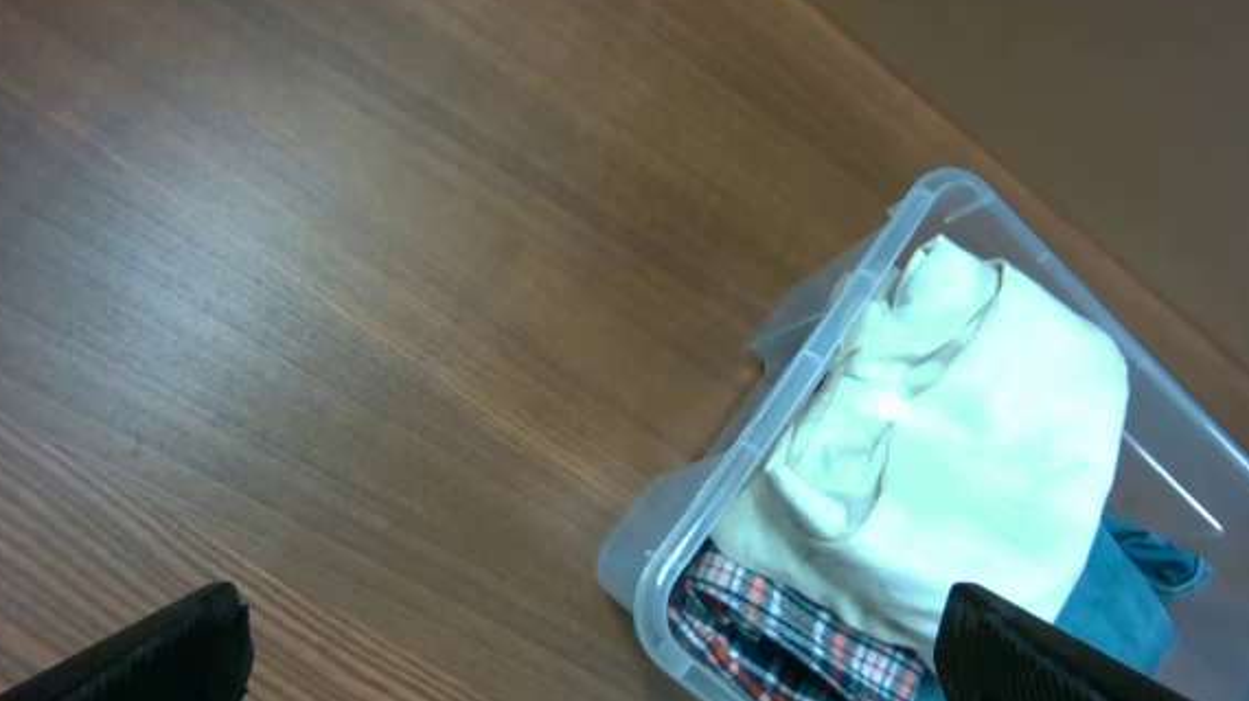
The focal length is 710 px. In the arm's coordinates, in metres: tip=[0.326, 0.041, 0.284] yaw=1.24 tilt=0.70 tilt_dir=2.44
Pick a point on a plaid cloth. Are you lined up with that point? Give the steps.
Plaid cloth: pixel (829, 680)
Spot straight below the gripper: (435, 531)
Gap right in the image ≈ 0.190 m
Gap up in the image ≈ -0.071 m
Image right, in the arm's axes = (cos(yaw), sin(yaw)) = (cos(1.24), sin(1.24)) = (0.325, 0.946)
Image up, in the arm's axes = (-sin(yaw), cos(yaw)) = (-0.946, 0.325)
Move = gap right × image right + gap up × image up = 0.190 × (0.325, 0.946) + (-0.071) × (-0.946, 0.325) = (0.129, 0.157) m
Goal = tip + move = (0.326, 0.041) + (0.129, 0.157) = (0.455, 0.198) m
Length of the move = √(0.129² + 0.157²) = 0.203 m
Lined up (within 0.02 m)? 0.203 ≥ 0.02, so no
